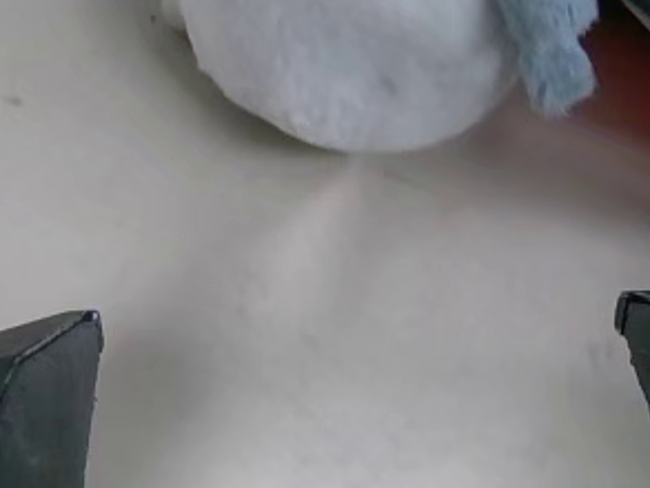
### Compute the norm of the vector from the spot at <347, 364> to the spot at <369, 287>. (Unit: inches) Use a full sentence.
The distance from the spot at <347, 364> to the spot at <369, 287> is 0.8 inches.

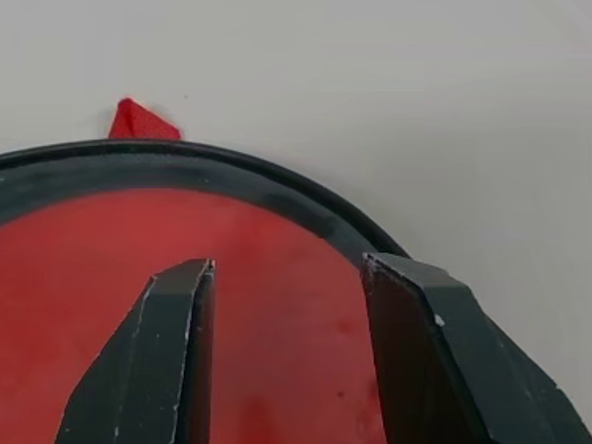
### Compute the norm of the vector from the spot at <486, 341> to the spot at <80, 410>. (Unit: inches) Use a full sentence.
The distance from the spot at <486, 341> to the spot at <80, 410> is 1.8 inches.

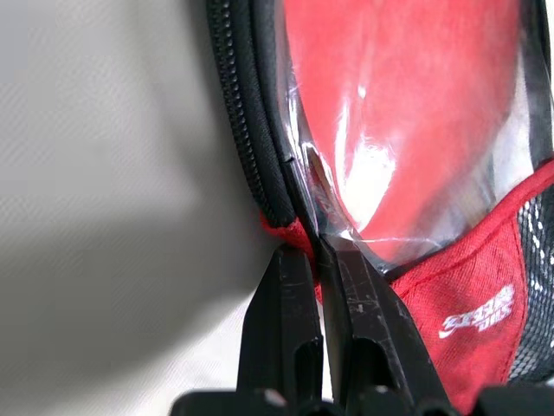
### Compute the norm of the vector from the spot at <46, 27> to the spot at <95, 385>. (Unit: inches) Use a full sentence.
The distance from the spot at <46, 27> to the spot at <95, 385> is 3.2 inches.

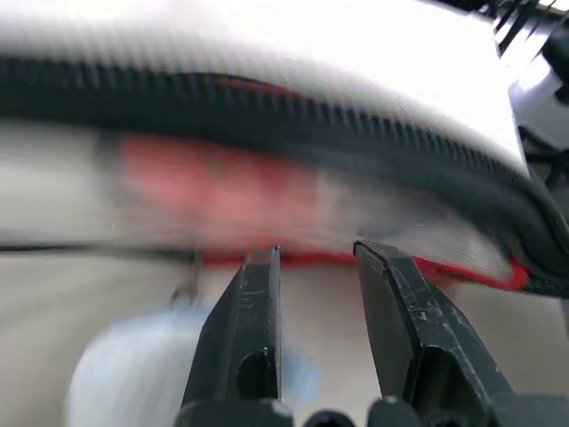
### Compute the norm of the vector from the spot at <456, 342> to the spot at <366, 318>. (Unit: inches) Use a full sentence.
The distance from the spot at <456, 342> to the spot at <366, 318> is 1.2 inches.

